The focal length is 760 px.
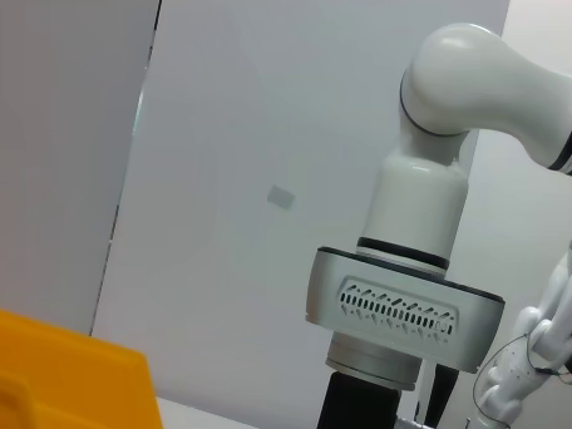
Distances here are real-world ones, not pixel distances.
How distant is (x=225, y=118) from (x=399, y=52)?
212 millimetres

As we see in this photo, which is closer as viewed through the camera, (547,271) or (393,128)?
(393,128)

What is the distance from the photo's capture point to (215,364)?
0.887m

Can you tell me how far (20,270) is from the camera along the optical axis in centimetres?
75.6

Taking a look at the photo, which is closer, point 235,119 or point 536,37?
point 235,119

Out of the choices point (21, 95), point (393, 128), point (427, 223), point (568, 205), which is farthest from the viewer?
point (568, 205)

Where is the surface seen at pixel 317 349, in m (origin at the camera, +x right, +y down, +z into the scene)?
(0.036, 0.153, 0.866)

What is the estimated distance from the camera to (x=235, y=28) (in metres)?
0.900

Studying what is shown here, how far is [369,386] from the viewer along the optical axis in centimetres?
47.3

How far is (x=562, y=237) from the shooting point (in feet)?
7.667

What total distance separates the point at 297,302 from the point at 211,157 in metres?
0.199

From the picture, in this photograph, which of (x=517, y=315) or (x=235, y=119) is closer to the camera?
(x=235, y=119)

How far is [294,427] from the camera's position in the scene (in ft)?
2.849

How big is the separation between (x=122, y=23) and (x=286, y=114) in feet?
0.687

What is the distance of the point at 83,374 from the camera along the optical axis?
22.57 inches

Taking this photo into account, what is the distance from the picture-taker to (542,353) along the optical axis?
182.8cm

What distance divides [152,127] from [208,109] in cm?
7.3

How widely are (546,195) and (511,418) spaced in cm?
77.4

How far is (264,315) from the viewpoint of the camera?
2.883ft

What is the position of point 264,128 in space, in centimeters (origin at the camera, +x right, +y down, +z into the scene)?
(-2.6, -10.0, 88.8)

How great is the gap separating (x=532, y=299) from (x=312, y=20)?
5.600 feet

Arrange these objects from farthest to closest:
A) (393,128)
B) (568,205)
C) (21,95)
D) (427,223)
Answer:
1. (568,205)
2. (393,128)
3. (21,95)
4. (427,223)

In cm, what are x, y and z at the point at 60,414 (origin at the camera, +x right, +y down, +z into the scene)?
(-17.0, 15.2, 57.4)
